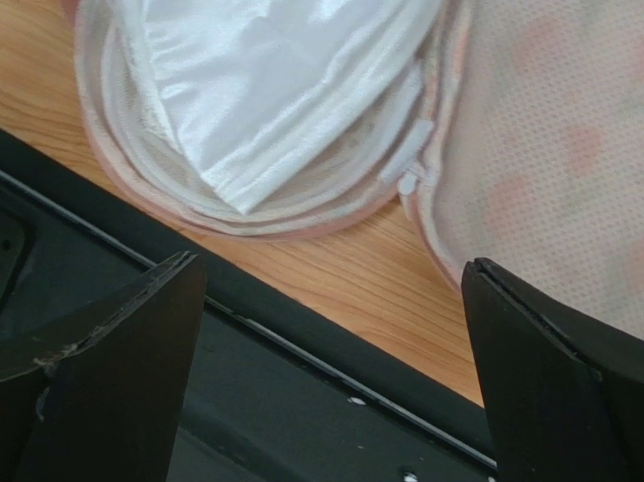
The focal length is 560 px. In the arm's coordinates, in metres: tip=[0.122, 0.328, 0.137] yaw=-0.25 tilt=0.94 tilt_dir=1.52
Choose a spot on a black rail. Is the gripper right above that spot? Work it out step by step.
Black rail: pixel (305, 390)
Where the gripper would land: (403, 249)
Gap right in the picture ≈ -0.050 m
Gap up in the picture ≈ -0.072 m
Picture right, in the arm's axes = (cos(yaw), sin(yaw)) = (cos(-0.25), sin(-0.25)) = (0.969, -0.247)
Picture up, in the arm's axes = (-sin(yaw), cos(yaw)) = (0.247, 0.969)
Move = gap right * picture right + gap up * picture up = -0.050 * (0.969, -0.247) + (-0.072) * (0.247, 0.969) = (-0.066, -0.057) m
Target = tip + move = (0.122, 0.328) + (-0.066, -0.057) = (0.056, 0.271) m
Distance to move = sqrt((-0.066)^2 + (-0.057)^2) = 0.087 m
Lined up (within 0.02 m)? 0.087 >= 0.02, so no
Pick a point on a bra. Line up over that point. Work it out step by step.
Bra: pixel (267, 38)
Where the gripper would land: (403, 249)
Gap right in the picture ≈ -0.049 m
Gap up in the picture ≈ 0.093 m
Picture right, in the arm's axes = (cos(yaw), sin(yaw)) = (cos(-0.25), sin(-0.25)) = (0.969, -0.247)
Picture up, in the arm's axes = (-sin(yaw), cos(yaw)) = (0.247, 0.969)
Move = gap right * picture right + gap up * picture up = -0.049 * (0.969, -0.247) + 0.093 * (0.247, 0.969) = (-0.025, 0.102) m
Target = tip + move = (0.122, 0.328) + (-0.025, 0.102) = (0.097, 0.430) m
Distance to move = sqrt((-0.025)^2 + 0.102^2) = 0.105 m
Lined up already (within 0.02 m)? 0.105 >= 0.02, so no
